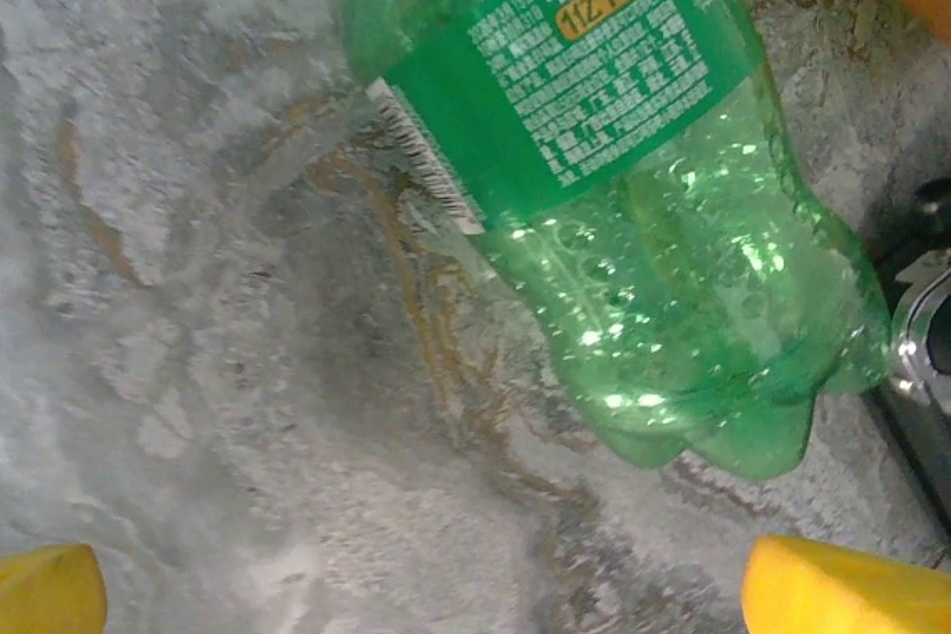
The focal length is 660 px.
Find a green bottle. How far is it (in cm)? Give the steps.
Pixel: (616, 174)
Edge pixels: (475, 242), (775, 82)
Size in pixels = √((775 − 475)² + (242 − 82)²) = 340 px
Actual size ≈ 5.3 cm
Depth = focal length × actual size / size in pixels = 660 × 5.3 / 340 = 10.3 cm
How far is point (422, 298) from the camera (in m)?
0.156
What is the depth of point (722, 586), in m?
0.193
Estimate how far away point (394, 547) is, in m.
0.168
